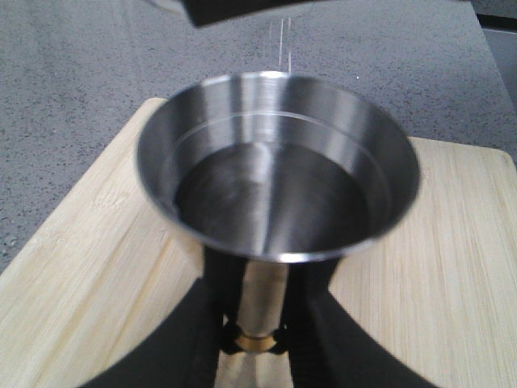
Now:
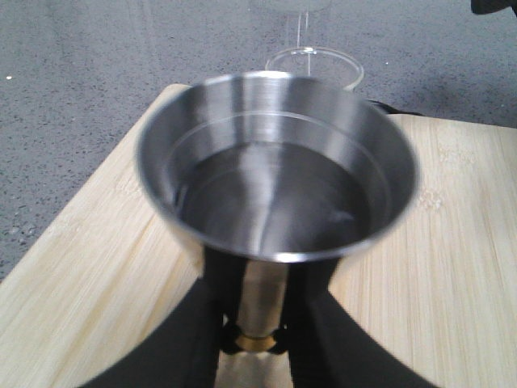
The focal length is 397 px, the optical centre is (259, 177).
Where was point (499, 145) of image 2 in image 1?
[453, 160]
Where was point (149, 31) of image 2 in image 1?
[131, 41]
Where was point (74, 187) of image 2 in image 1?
[55, 199]
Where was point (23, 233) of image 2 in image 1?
[6, 244]
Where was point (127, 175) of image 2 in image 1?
[105, 189]
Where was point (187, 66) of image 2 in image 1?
[166, 78]
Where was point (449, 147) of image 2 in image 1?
hidden
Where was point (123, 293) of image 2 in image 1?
[100, 302]
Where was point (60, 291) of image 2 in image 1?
[41, 300]
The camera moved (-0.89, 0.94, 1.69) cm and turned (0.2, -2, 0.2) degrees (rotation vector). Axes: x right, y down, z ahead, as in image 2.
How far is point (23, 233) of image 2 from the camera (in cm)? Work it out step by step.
In image 1: (6, 244)
Lens distortion: small
With the camera's turn undone = (6, 244) rotated by (-0.2, 2, -0.2) degrees = (25, 245)
Disparity in y = 245 − 233 = 12 px
Pixels from centre = 245 − 177 = 68 px
Depth = (focal length × move down − pixels from centre × move ahead) / disparity = (397 × 0.94 − 68 × 1.69) / 12 = (373.18 − 114.92) / 12 = 258.26 / 12 = 21.5 cm
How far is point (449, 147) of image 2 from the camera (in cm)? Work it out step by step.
In image 1: hidden, so can't triangulate
Estimated depth ≈ 25.3 cm
